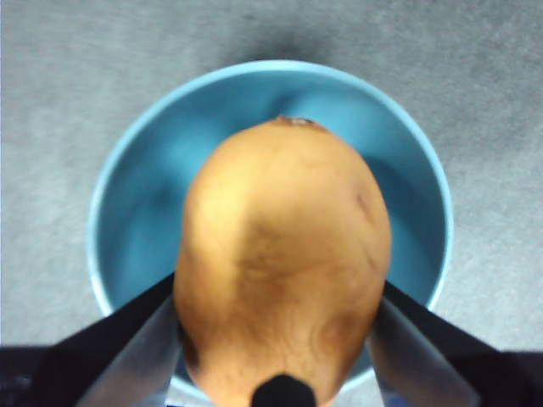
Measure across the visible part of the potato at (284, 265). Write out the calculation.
Real size ≈ 4.9 cm
Edges: (180, 251), (383, 279)
Size in the image = √((383 - 180)² + (279 - 251)²) = 205 px
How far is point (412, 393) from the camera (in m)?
0.09
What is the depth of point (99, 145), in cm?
17.1
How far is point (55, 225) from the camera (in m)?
0.18
